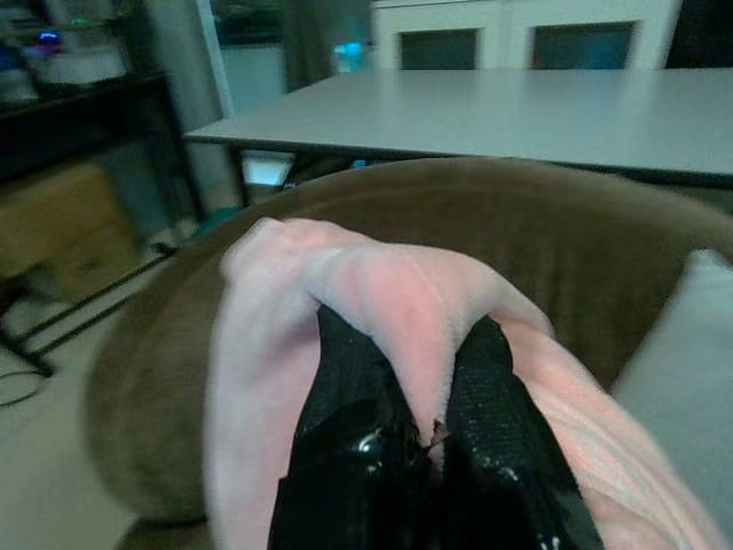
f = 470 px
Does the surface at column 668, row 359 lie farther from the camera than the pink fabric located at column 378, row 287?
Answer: Yes
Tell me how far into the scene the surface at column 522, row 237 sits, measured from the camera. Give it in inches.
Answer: Estimated at 21.8 inches.
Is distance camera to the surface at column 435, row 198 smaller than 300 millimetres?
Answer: No
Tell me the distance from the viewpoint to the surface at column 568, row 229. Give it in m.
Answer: It's 0.532 metres away.
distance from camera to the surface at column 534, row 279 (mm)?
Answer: Its depth is about 546 millimetres.
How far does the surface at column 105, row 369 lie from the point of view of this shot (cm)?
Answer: It's roughly 56.1 centimetres from the lens.
